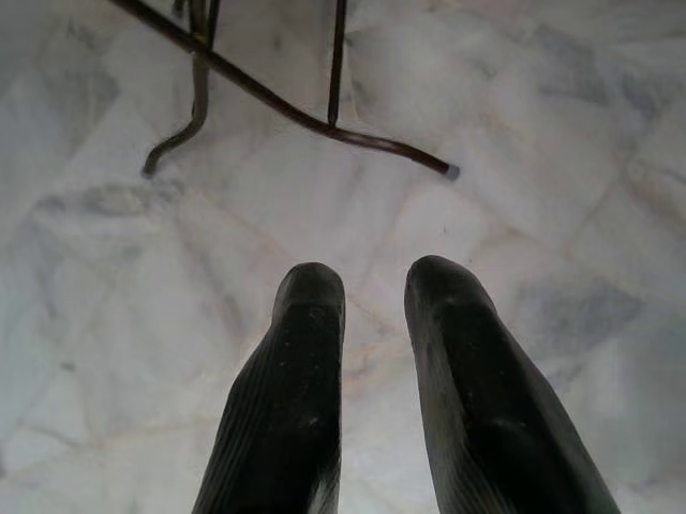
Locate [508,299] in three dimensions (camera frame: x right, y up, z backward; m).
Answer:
(0.263, -0.065, -0.693)

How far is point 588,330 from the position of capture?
0.655m

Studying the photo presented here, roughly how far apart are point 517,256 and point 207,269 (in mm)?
563

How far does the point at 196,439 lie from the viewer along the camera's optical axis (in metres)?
0.766

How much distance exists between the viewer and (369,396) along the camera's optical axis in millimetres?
707

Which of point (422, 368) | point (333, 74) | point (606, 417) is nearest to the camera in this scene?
point (422, 368)

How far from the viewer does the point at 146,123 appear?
3.131 ft

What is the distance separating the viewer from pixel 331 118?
0.710 meters

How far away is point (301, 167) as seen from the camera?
85.0cm

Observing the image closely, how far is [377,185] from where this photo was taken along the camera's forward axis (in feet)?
2.634

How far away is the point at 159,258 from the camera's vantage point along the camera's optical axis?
86.8 centimetres

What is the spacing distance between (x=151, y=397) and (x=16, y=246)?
19.24 inches

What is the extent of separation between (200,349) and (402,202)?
1.500 feet

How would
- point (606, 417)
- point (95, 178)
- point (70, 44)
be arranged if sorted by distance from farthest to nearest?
point (70, 44)
point (95, 178)
point (606, 417)

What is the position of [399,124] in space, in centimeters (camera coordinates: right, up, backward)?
(10.6, 25.7, -83.1)

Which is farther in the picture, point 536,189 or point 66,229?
point 66,229

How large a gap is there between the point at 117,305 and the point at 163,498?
369mm

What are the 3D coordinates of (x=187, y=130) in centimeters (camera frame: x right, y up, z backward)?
(-27.3, 22.4, -75.4)

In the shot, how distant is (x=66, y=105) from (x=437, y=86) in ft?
2.817

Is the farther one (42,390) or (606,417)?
(42,390)

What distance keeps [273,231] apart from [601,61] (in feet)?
2.323

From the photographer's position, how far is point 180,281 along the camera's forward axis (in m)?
0.846
